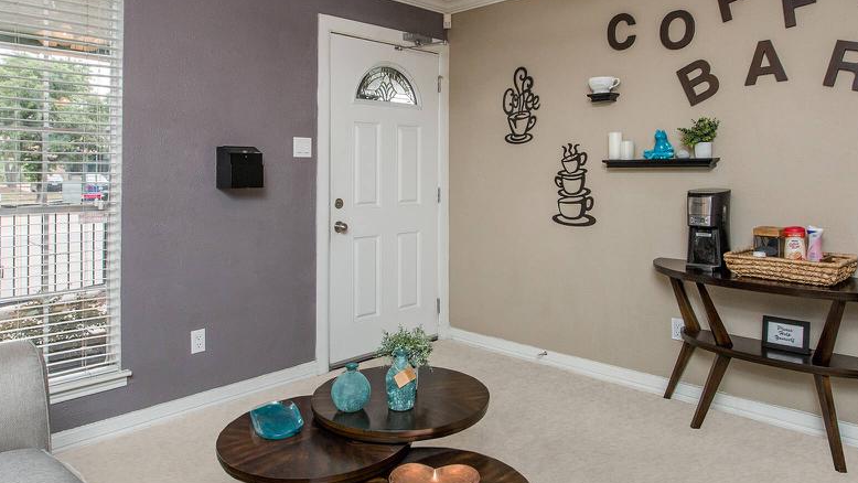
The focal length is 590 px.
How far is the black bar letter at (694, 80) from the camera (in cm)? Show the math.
Edge pixels: (689, 63), (707, 100)
Real span: about 23.0 cm
Span in pixels = sqrt((707 - 689)^2 + (100 - 63)^2) = 41 px
Distance = focal length * real span / span in pixels = 590 * 23.0 / 41 = 331.0 cm
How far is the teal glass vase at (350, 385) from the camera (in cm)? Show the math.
Edge pixels: (351, 362), (351, 413)
Real span: about 17.9 cm
Span in pixels = 413 - 362 = 51 px
Distance = focal length * real span / span in pixels = 590 * 17.9 / 51 = 207.1 cm
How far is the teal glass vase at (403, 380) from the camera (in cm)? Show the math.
Edge pixels: (401, 349), (401, 412)
Real span: about 22.5 cm
Span in pixels = 412 - 349 = 63 px
Distance = focal length * real span / span in pixels = 590 * 22.5 / 63 = 210.7 cm
